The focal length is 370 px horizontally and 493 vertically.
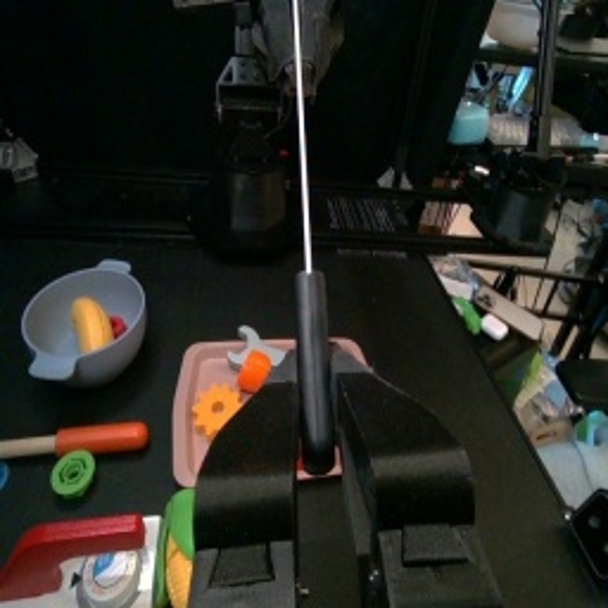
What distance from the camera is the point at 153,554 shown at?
27.8cm

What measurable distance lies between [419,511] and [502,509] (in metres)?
0.38

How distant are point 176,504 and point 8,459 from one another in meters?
0.19

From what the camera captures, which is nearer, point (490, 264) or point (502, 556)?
point (502, 556)

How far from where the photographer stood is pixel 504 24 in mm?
1112

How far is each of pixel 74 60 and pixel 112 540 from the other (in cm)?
69.0

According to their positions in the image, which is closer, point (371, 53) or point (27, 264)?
point (27, 264)

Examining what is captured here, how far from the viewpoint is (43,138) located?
72.6 cm

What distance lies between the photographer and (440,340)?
53.8cm

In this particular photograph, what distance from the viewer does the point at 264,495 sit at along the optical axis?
0.07 meters

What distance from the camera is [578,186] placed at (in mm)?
900

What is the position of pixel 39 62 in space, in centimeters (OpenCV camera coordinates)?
(-48.3, -33.2, 66.9)

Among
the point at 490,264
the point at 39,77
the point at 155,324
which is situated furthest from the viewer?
the point at 490,264

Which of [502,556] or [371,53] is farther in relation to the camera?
[371,53]

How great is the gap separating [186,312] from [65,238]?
246 millimetres

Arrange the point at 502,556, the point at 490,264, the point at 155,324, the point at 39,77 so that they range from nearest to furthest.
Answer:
1. the point at 502,556
2. the point at 155,324
3. the point at 39,77
4. the point at 490,264

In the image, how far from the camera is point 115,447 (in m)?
0.36

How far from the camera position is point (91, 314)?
42.3cm

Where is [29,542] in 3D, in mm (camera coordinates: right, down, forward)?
(-183, 117, 244)

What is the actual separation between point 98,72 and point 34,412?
521 mm

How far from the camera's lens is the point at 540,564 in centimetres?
35.1

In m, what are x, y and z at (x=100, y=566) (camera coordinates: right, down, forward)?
(-0.145, 0.139, 0.262)

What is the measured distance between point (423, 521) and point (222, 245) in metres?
0.56
